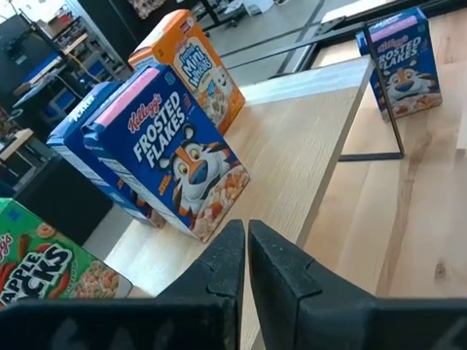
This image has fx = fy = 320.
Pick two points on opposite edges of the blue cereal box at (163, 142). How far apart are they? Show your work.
True size ≈ 12.7 cm
Endpoints: (116, 95), (229, 208)
Size in pixels = √((229 - 116)² + (208 - 95)²) = 160 px
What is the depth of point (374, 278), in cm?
31.0
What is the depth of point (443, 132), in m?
0.38
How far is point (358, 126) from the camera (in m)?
0.46
